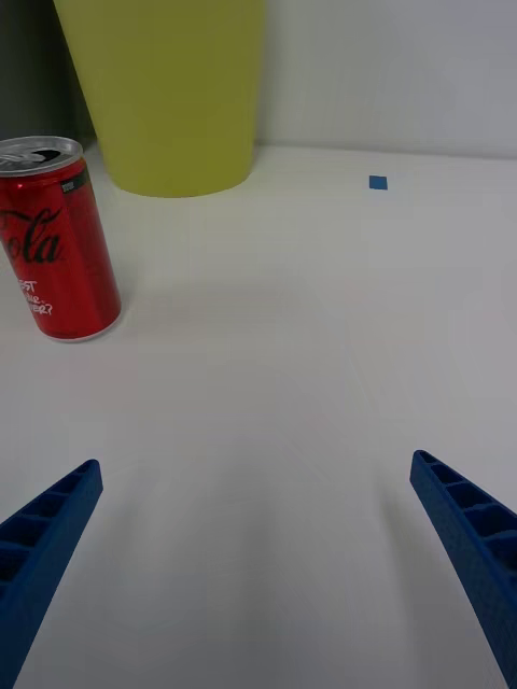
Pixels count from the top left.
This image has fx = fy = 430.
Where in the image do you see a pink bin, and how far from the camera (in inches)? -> Not in the image
Camera-to-point at (470, 209) range? In inches, please. -> About 16.1 inches
the point at (211, 631) vs the point at (443, 79), which is further away -> The point at (443, 79)
Locate the green bin with one point. -> (167, 92)
Tell me the distance from the camera to the can. In inches, please. -> About 8.3 inches
